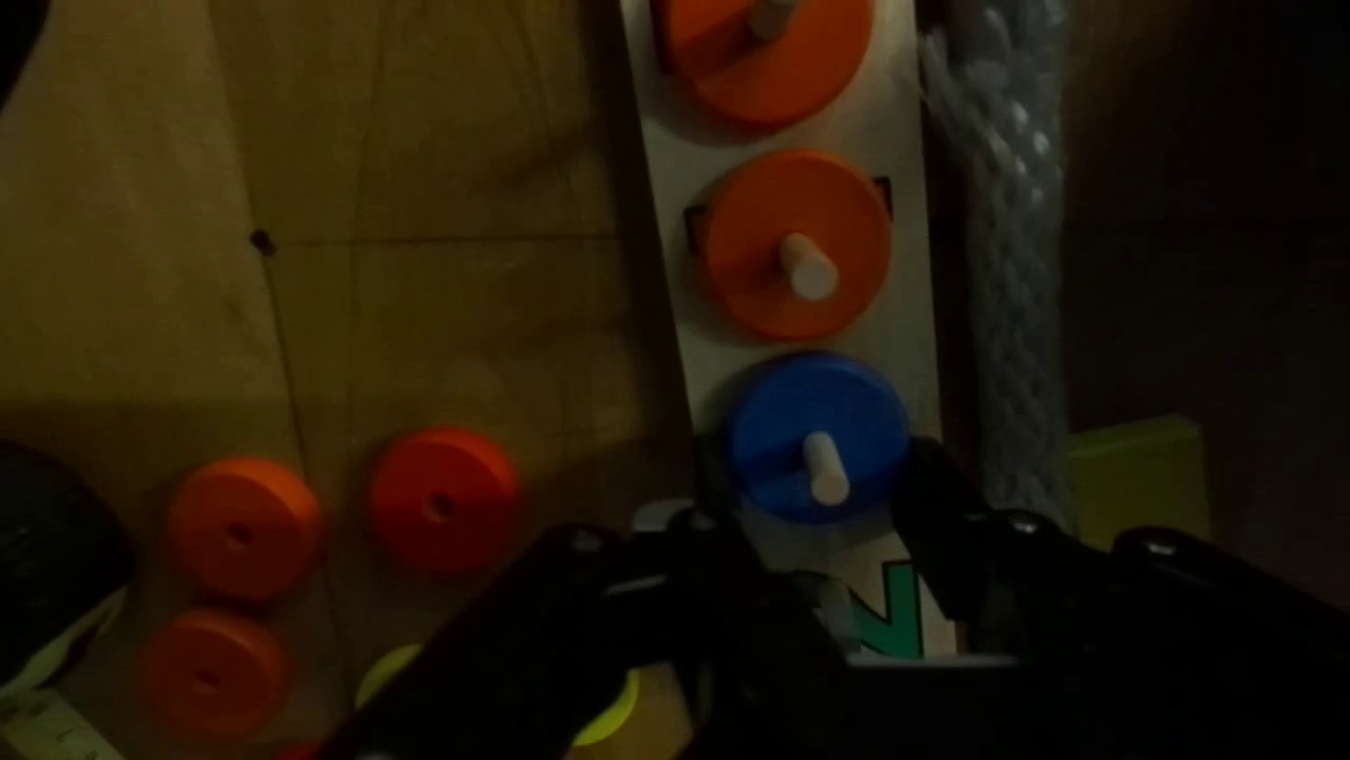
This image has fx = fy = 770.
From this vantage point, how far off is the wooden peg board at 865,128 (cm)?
14.2 centimeters.

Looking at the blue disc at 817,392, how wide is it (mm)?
35 millimeters.

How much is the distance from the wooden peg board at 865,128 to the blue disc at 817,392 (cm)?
5.0 centimeters.

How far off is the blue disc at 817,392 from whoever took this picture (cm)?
15.4 centimeters.

